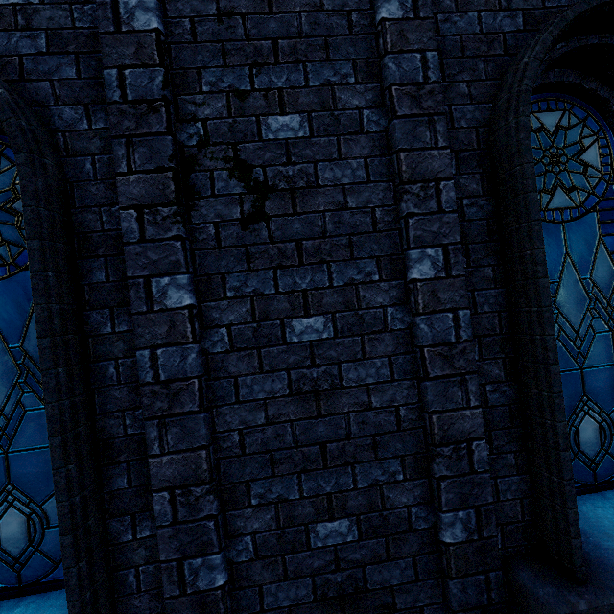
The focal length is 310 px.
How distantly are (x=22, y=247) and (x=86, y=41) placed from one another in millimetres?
1610

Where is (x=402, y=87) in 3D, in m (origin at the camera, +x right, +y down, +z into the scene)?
(0.71, -1.62, 2.27)

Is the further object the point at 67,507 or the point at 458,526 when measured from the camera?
the point at 458,526

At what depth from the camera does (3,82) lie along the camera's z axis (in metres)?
1.98

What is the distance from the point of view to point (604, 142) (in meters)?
2.90

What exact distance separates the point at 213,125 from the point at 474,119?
6.52 ft

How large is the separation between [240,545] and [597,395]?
11.0 ft

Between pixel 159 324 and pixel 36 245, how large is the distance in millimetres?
836

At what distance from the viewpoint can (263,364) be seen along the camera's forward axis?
223 cm

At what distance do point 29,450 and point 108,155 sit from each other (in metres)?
2.39

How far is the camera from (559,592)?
207cm

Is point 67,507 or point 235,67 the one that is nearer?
point 67,507

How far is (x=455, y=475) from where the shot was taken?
2254 mm

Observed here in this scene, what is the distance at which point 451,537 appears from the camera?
7.36 feet

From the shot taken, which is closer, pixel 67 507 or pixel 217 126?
pixel 67 507

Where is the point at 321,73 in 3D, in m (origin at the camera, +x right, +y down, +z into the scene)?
(0.11, -1.75, 2.30)

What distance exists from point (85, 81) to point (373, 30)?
84.0 inches

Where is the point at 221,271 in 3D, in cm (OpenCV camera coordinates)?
(-62, -26, 221)

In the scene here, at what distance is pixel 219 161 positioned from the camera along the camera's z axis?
2227 millimetres

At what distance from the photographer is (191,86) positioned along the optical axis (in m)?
2.22

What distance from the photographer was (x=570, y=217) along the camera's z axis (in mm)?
2865
